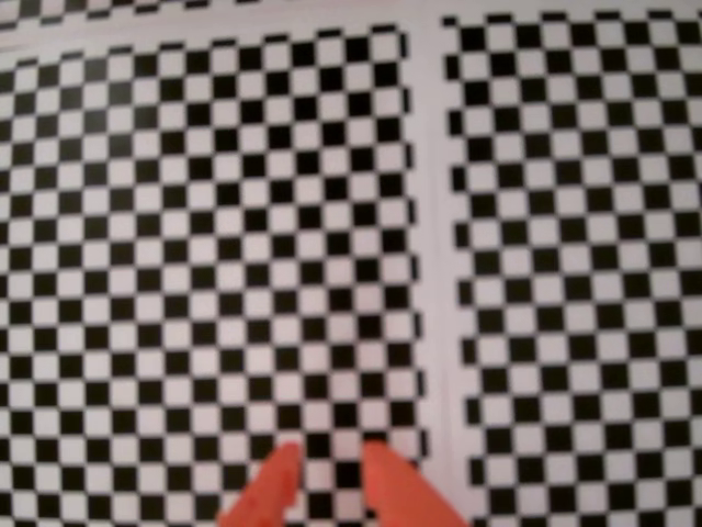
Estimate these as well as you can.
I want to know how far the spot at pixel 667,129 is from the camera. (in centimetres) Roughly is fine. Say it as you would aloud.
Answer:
eight centimetres
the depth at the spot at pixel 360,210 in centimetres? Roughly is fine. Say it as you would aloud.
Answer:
nine centimetres
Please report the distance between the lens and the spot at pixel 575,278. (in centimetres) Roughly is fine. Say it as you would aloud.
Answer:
eight centimetres
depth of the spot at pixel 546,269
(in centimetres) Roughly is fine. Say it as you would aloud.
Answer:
eight centimetres
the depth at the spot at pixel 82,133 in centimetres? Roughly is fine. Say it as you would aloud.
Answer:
nine centimetres
